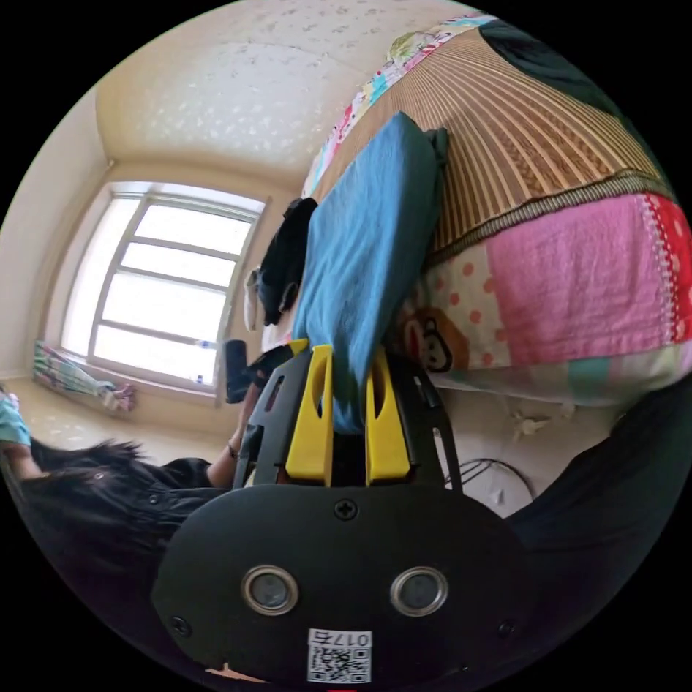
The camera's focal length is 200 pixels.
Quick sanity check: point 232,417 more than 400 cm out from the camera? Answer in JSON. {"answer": false}
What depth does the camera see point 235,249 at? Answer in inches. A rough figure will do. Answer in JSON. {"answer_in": 72}
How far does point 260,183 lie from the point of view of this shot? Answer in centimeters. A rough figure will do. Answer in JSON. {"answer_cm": 169}
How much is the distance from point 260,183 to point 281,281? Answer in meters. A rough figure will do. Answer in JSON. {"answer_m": 1.99}
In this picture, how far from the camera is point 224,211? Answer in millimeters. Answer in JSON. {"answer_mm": 1738}
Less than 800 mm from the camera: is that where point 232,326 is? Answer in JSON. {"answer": false}
